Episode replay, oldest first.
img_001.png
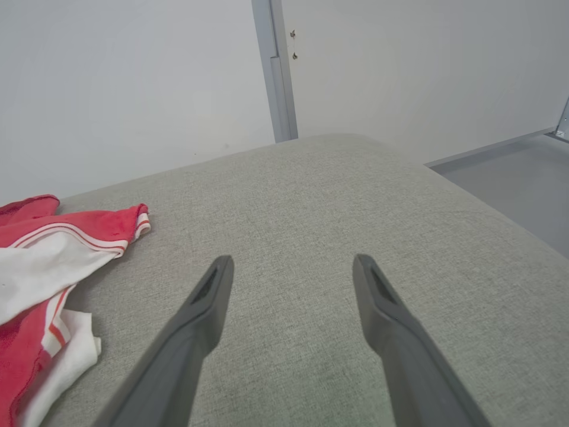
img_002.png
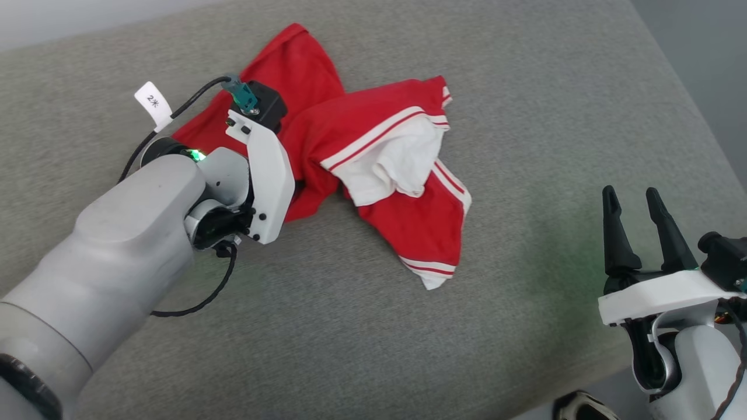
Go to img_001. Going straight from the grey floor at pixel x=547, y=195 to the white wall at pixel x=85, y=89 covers 1192 mm.
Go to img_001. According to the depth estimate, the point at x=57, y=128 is 451 mm from the camera.
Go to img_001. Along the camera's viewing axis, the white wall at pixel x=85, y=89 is 438 mm out.
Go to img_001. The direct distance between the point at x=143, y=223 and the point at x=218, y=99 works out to 334 mm.
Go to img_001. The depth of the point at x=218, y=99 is 517 mm.
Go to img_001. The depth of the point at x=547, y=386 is 147 mm.
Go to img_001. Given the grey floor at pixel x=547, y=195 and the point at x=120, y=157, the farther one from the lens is the grey floor at pixel x=547, y=195.
